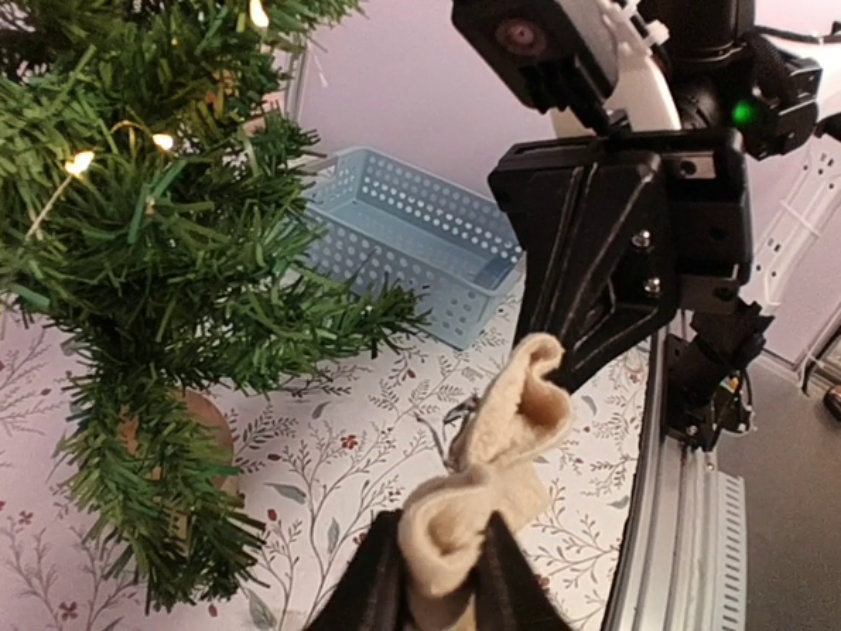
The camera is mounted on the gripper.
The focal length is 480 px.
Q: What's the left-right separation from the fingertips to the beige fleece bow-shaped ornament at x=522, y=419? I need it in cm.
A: right by 2.1cm
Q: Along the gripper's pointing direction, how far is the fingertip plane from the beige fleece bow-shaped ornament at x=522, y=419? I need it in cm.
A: 3.1cm
